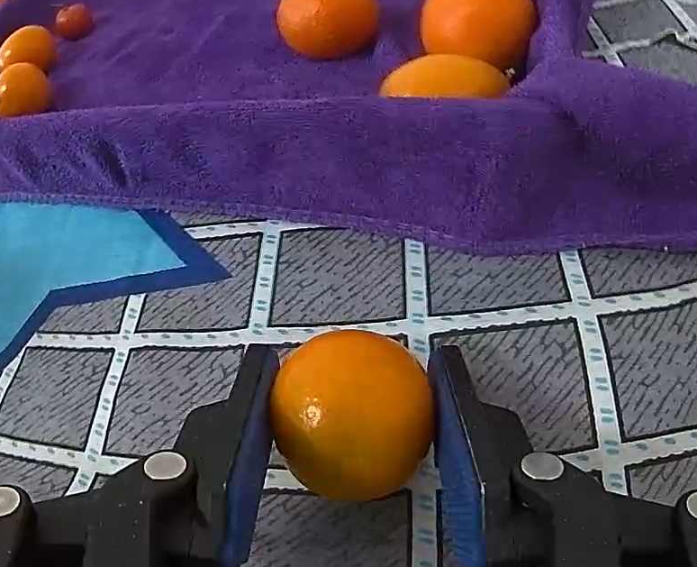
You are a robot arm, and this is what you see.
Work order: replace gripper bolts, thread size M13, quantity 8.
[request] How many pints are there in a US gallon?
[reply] There are 8 pints in a US gallon.
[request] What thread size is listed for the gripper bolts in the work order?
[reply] The listed thread size is M13.
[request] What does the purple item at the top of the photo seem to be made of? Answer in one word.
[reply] Fabric
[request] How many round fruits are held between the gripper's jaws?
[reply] There is one fruit held between the jaws.
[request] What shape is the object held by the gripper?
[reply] It is round, like a ball.
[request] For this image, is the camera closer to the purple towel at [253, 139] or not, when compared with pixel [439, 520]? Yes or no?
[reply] no
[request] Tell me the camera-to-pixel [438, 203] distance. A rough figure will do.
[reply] 15 cm
